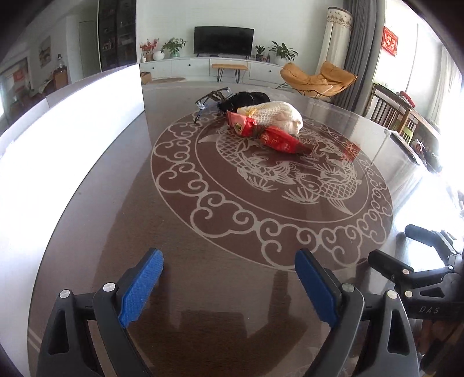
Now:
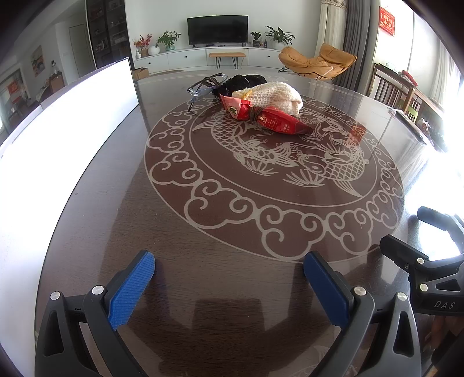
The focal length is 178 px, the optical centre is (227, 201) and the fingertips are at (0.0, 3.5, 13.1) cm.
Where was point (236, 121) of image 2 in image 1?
[240, 137]
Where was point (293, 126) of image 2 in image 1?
[293, 145]
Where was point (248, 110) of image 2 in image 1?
[252, 128]
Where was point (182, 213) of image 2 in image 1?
[188, 221]
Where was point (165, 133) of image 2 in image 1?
[171, 142]
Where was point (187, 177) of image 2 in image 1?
[193, 187]
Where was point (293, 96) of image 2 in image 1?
[295, 116]
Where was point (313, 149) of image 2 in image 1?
[310, 168]
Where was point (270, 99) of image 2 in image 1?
[272, 118]
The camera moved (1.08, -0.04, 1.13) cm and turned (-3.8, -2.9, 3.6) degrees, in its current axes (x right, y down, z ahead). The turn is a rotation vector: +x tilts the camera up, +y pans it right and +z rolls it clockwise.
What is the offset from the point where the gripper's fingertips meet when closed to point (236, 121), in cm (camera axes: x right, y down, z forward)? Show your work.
Match in image 1: (240, 137)
Lens distortion: small
Without the rotation = (240, 137) rotated by (3.8, 2.9, -3.6) degrees = (245, 122)
Parallax in x = 245 − 236 = 9 px, too small to triangulate
Estimated depth ≈ 21.8 cm
Right of the camera ≈ 1.2 cm
Down from the camera ≈ -10.5 cm
Offset = (right, down, depth) − fingertips = (1.2, -10.5, 21.8) − (0.0, 3.5, 13.1) = (1.2, -14.0, 8.7) cm
Is that point where the fingertips would close? no
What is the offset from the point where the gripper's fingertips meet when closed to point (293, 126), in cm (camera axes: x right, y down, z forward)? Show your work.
Match in image 1: (293, 145)
Lens distortion: too large to triangulate
Estimated depth ≈ 17.7 cm
Right of the camera ≈ 7.4 cm
Down from the camera ≈ -8.4 cm
Offset = (right, down, depth) − fingertips = (7.4, -8.4, 17.7) − (0.0, 3.5, 13.1) = (7.4, -11.9, 4.6) cm
Is that point where the fingertips would close? no
